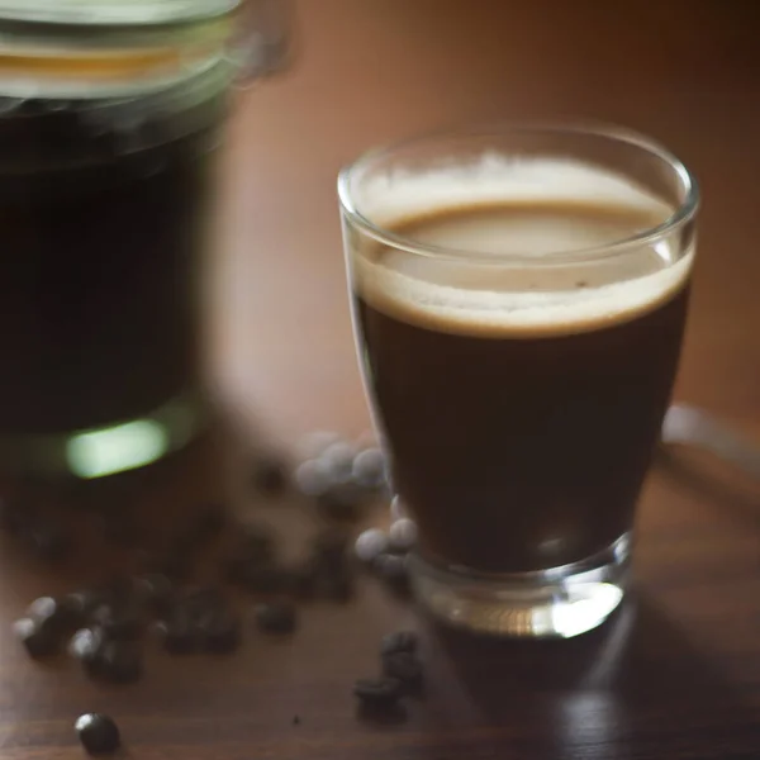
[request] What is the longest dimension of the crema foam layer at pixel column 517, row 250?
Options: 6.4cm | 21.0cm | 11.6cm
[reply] 6.4cm
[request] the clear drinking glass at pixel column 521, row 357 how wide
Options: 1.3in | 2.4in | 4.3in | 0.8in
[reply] 2.4in
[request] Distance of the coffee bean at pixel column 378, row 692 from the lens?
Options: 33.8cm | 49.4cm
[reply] 33.8cm
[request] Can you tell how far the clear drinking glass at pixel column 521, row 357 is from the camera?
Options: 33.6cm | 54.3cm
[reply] 33.6cm
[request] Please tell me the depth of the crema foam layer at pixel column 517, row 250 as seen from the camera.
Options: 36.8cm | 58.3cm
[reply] 36.8cm
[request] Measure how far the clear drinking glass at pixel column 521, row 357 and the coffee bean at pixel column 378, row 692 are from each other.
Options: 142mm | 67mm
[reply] 67mm
